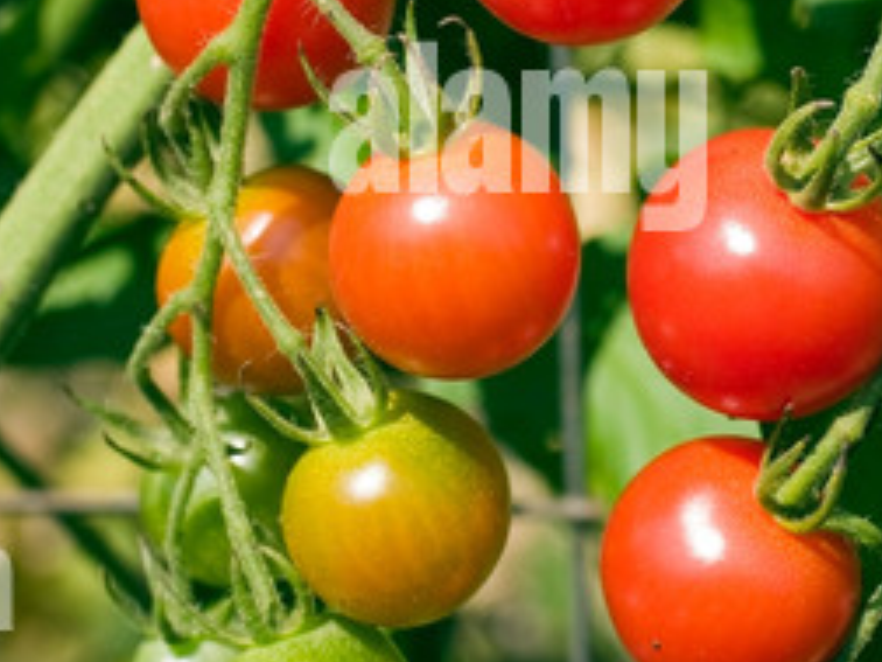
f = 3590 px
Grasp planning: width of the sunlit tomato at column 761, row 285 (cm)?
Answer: 3 centimetres
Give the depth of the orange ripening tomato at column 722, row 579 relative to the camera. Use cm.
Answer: 38 centimetres
